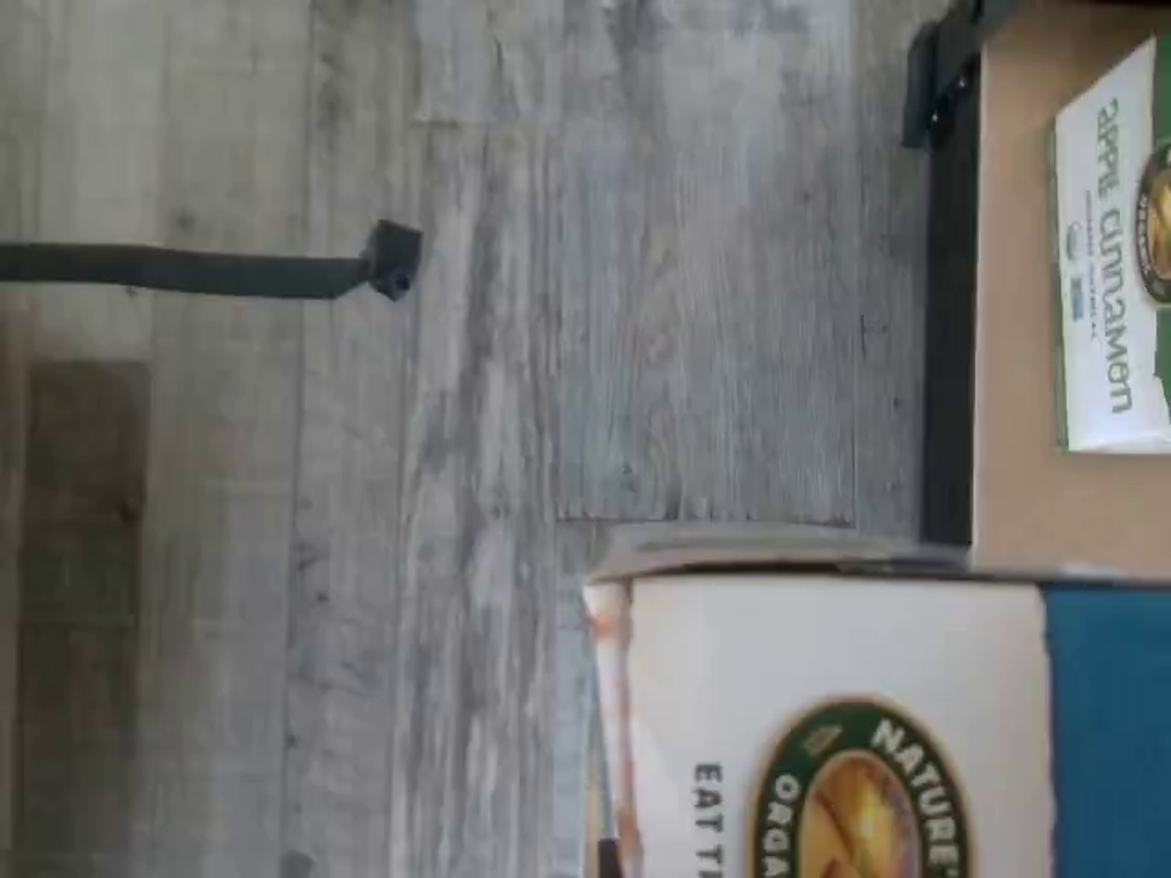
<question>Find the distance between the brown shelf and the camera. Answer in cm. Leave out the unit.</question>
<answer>41.2</answer>
